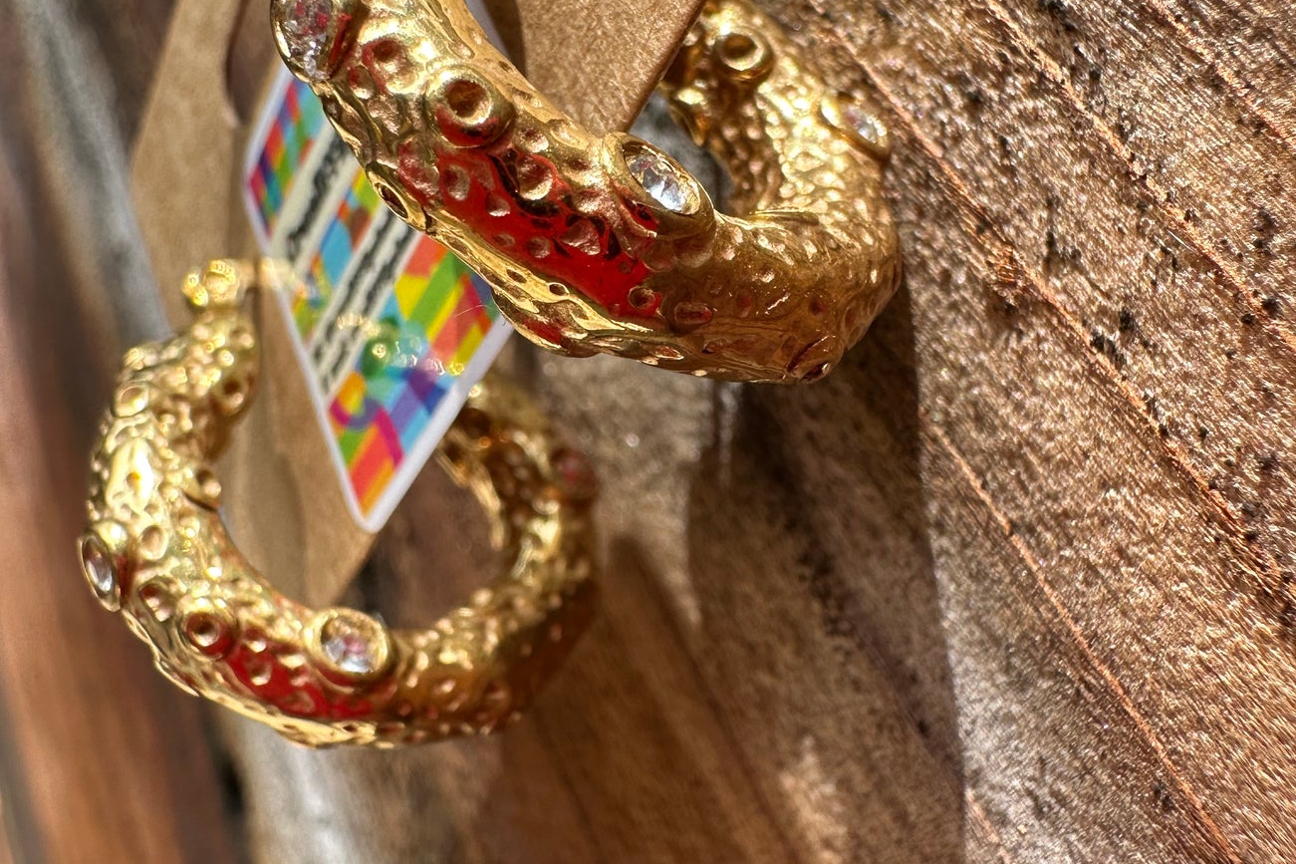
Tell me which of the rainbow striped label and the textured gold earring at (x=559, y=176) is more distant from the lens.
rainbow striped label
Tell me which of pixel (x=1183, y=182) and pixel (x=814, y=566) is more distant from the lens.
pixel (x=814, y=566)
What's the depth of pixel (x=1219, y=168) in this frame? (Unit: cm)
9.7
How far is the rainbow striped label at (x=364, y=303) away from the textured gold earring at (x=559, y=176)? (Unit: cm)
2.9
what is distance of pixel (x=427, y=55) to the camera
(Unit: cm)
9.0
